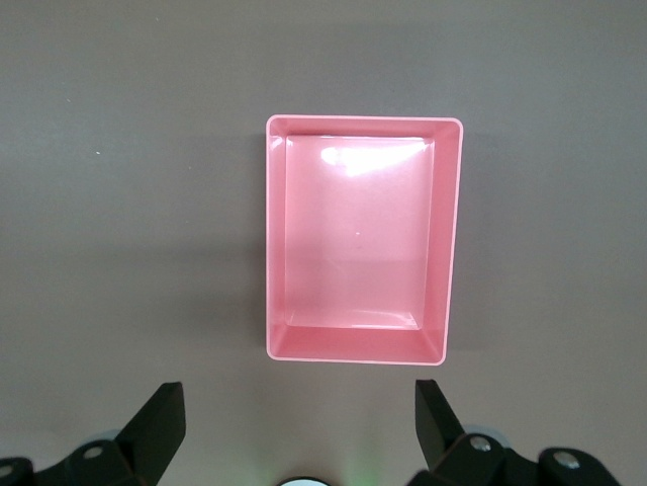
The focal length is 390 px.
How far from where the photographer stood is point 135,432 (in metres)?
0.115

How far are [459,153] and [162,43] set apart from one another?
0.449 m

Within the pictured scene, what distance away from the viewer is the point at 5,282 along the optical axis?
63.6 centimetres

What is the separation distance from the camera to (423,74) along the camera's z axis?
1.825 ft

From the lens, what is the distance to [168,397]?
136 millimetres

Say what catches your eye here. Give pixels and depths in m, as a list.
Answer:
- pink bin [451, 233]: 0.503 m

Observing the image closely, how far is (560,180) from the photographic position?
572 mm

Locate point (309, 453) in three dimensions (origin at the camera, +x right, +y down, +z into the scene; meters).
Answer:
(-0.027, 0.356, 0.665)

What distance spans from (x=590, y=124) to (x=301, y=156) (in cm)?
42.0

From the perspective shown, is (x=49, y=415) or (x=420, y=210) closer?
(x=420, y=210)

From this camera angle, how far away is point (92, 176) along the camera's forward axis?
601 mm

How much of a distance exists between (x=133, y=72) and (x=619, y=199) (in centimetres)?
74.1

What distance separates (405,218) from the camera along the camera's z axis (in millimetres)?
591

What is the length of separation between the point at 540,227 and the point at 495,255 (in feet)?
0.253

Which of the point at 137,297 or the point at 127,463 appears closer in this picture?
the point at 127,463

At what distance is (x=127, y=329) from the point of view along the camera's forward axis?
2.103ft

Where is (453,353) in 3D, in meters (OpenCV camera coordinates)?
(0.204, 0.175, 0.624)

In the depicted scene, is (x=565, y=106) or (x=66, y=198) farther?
(x=66, y=198)
